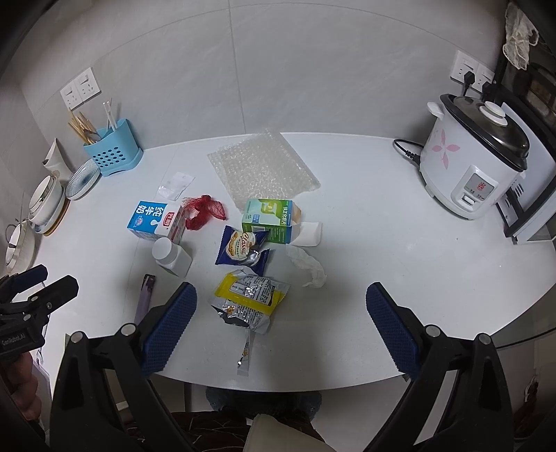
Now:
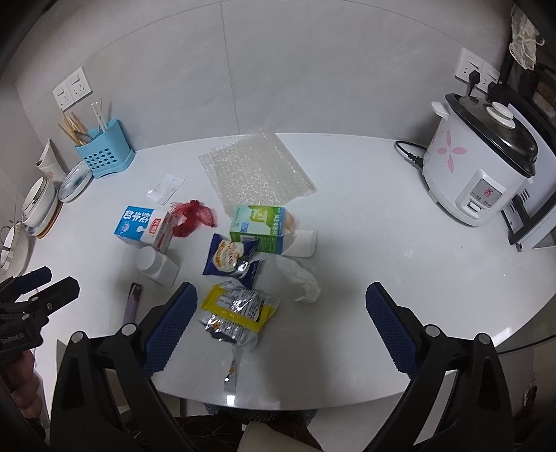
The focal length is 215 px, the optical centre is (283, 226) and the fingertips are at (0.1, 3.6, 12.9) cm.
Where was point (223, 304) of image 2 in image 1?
[237, 290]
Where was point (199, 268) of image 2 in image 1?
[212, 259]
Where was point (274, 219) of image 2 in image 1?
[283, 211]
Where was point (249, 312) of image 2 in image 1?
[261, 296]
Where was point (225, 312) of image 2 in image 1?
[238, 298]
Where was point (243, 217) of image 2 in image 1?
[254, 210]
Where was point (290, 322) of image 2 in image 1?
[299, 306]
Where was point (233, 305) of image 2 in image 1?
[246, 291]
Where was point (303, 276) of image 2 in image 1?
[310, 263]
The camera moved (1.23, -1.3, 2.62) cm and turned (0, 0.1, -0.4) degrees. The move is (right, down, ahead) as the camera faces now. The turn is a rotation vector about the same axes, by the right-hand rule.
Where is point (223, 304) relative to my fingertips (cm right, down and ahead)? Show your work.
Same point in image 1: (237, 290)
Lens distortion: too large to triangulate
Depth ≈ 26.1 cm
Right of the camera ≈ -7.8 cm
Down from the camera ≈ 10.2 cm
Offset = (right, down, depth) - fingertips = (-7.8, 10.2, 26.1) - (0.1, 3.6, 12.9) = (-7.9, 6.6, 13.2) cm
Between the fingers? no
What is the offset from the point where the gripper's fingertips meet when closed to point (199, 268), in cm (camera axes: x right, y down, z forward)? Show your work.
Same point in image 1: (212, 259)
Lens distortion: too large to triangulate
Depth ≈ 31.1 cm
Right of the camera ≈ -12.9 cm
Down from the camera ≈ 6.5 cm
Offset = (right, down, depth) - fingertips = (-12.9, 6.5, 31.1) - (0.1, 3.6, 12.9) = (-13.0, 2.9, 18.2) cm
Between the fingers? no
